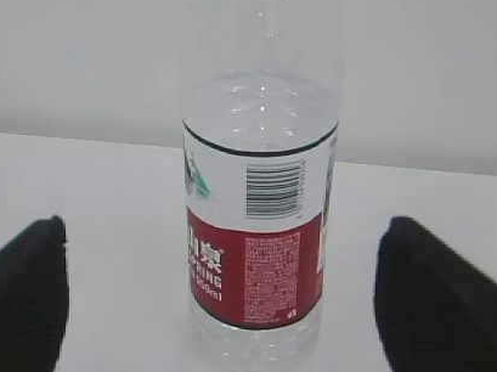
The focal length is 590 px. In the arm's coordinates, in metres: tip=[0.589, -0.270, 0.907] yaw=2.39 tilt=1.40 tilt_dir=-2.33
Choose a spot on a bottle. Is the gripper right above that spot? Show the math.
Bottle: pixel (260, 198)
Going straight down, the gripper lands: below the image
Error right in the image ≈ 0.018 m
Error up in the image ≈ 0.081 m
Image right, in the arm's axes = (cos(yaw), sin(yaw)) = (cos(2.39), sin(2.39)) = (-0.731, 0.683)
Image up, in the arm's axes = (-sin(yaw), cos(yaw)) = (-0.683, -0.731)
Move = error right × image right + error up × image up = 0.018 × (-0.731, 0.683) + 0.081 × (-0.683, -0.731) = (-0.068, -0.047) m
Target = tip + move = (0.589, -0.270) + (-0.068, -0.047) = (0.521, -0.317) m
Distance to move = √((-0.068)² + (-0.047)²) = 0.083 m
Lined up (within 0.02 m)? 0.083 ≥ 0.02, so no
